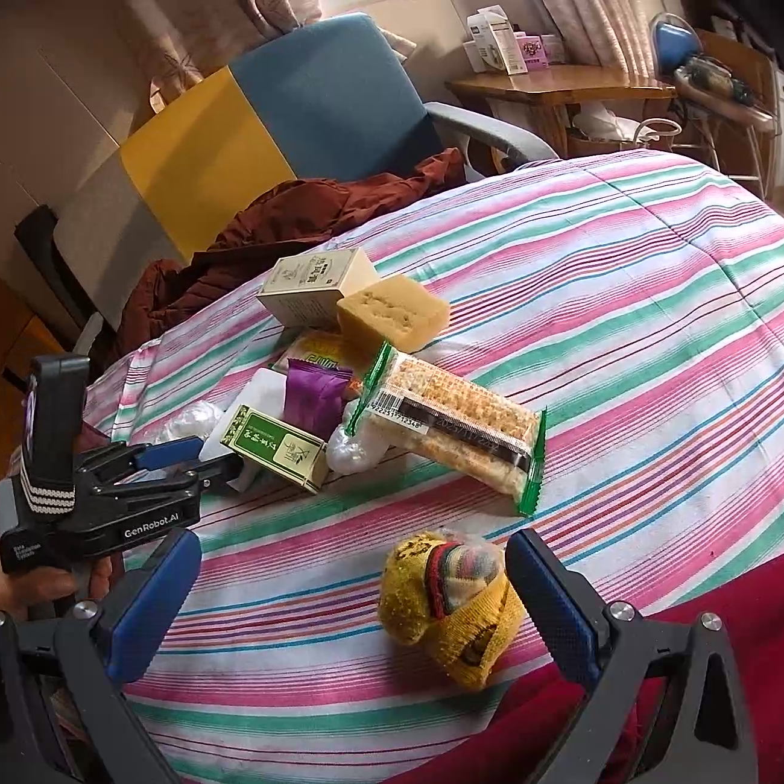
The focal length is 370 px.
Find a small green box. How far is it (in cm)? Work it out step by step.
Location: (285, 450)
Edges: (268, 468), (290, 426)
Span in pixels = sqrt((290 - 268)^2 + (468 - 426)^2) = 47 px
Actual span: about 3.1 cm
Distance = focal length * actual span / span in pixels = 370 * 3.1 / 47 = 24.4 cm
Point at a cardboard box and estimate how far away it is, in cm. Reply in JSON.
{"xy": [301, 289], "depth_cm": 29.9}
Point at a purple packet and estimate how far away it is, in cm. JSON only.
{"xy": [312, 398], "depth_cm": 24.6}
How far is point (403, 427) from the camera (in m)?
0.191
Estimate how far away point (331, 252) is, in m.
0.303
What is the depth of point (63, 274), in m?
0.919
